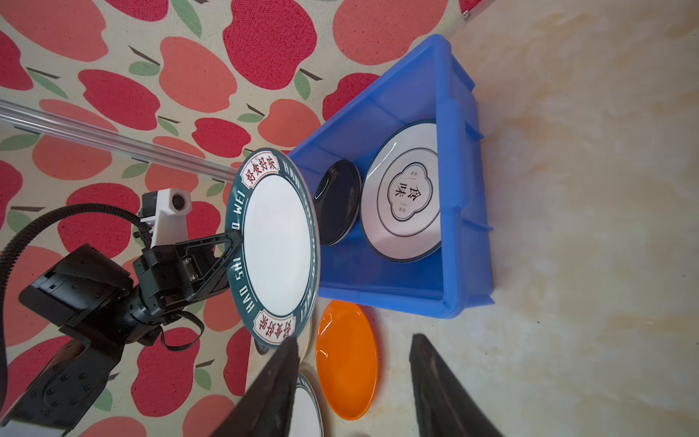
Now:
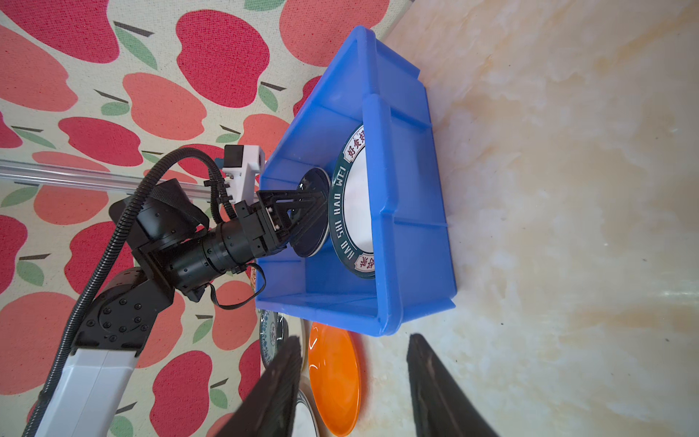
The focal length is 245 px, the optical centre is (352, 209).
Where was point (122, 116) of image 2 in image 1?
[148, 77]
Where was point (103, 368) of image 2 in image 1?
moved
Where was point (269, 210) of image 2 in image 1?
moved
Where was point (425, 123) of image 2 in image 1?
[480, 135]
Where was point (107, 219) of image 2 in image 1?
[108, 180]
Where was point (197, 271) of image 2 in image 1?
moved
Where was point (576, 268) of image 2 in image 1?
[618, 279]
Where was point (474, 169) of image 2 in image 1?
[522, 183]
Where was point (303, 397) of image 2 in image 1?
[306, 384]
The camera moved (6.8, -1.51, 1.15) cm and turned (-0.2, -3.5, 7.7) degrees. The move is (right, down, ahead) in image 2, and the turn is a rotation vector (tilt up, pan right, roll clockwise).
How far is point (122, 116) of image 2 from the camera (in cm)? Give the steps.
Same point in image 1: (148, 77)
Lens distortion: small, but non-square pixels can throw off triangulation
Depth ≈ 50.4 cm
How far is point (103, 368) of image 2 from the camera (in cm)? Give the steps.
Same point in image 1: it moved, so can't triangulate
Depth ≈ 24.5 cm
